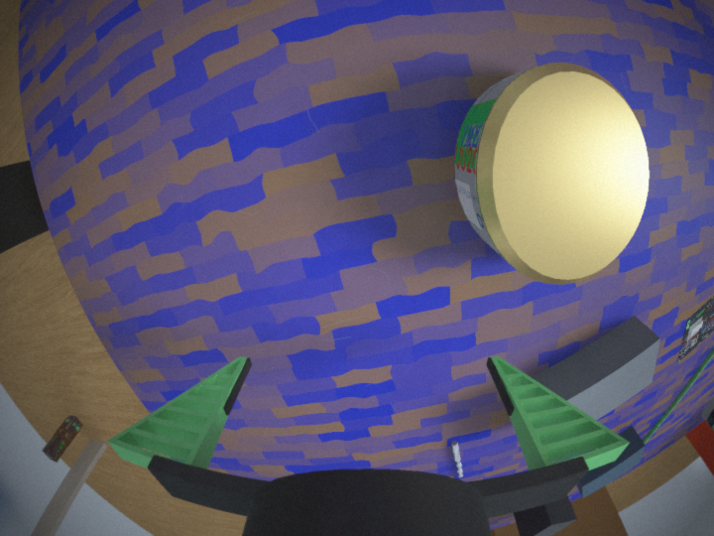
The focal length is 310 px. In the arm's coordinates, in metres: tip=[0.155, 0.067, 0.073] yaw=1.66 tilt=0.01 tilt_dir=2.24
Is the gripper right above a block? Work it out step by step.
Block: at (606, 369)
Spot straight below the gripper: (368, 327)
Error right in the image ~ 0.141 m
Error up in the image ~ -0.023 m
Image right, in the arm's axes = (cos(yaw), sin(yaw)) = (cos(1.66), sin(1.66)) = (-0.089, 0.996)
Image up, in the arm's axes = (-sin(yaw), cos(yaw)) = (-0.996, -0.089)
Move = error right * image right + error up * image up = 0.141 * (-0.089, 0.996) + (-0.023) * (-0.996, -0.089) = (0.010, 0.142) m
Goal = tip + move = (0.155, 0.067) + (0.010, 0.142) = (0.165, 0.209) m
Distance to move = sqrt(0.010**2 + 0.142**2) = 0.142 m
Lined up (within 0.02 m)? 0.142 >= 0.02, so no
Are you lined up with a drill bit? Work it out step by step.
Drill bit: at (457, 457)
Spot straight below the gripper: (368, 327)
Error right in the image ~ 0.066 m
Error up in the image ~ -0.116 m
Image right, in the arm's axes = (cos(yaw), sin(yaw)) = (cos(1.66), sin(1.66)) = (-0.089, 0.996)
Image up, in the arm's axes = (-sin(yaw), cos(yaw)) = (-0.996, -0.089)
Move = error right * image right + error up * image up = 0.066 * (-0.089, 0.996) + (-0.116) * (-0.996, -0.089) = (0.110, 0.076) m
Goal = tip + move = (0.155, 0.067) + (0.110, 0.076) = (0.265, 0.143) m
Distance to move = sqrt(0.110**2 + 0.076**2) = 0.134 m
Lined up (within 0.02 m)? 0.134 >= 0.02, so no
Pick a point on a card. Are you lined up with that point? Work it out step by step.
Card: at (696, 327)
Spot straight below the gripper: (368, 327)
Error right in the image ~ 0.298 m
Error up in the image ~ -0.027 m
Image right, in the arm's axes = (cos(yaw), sin(yaw)) = (cos(1.66), sin(1.66)) = (-0.089, 0.996)
Image up, in the arm's axes = (-sin(yaw), cos(yaw)) = (-0.996, -0.089)
Move = error right * image right + error up * image up = 0.298 * (-0.089, 0.996) + (-0.027) * (-0.996, -0.089) = (0.000, 0.299) m
Goal = tip + move = (0.155, 0.067) + (0.000, 0.299) = (0.155, 0.366) m
Distance to move = sqrt(0.000**2 + 0.299**2) = 0.299 m
Lined up (within 0.02 m)? 0.299 >= 0.02, so no
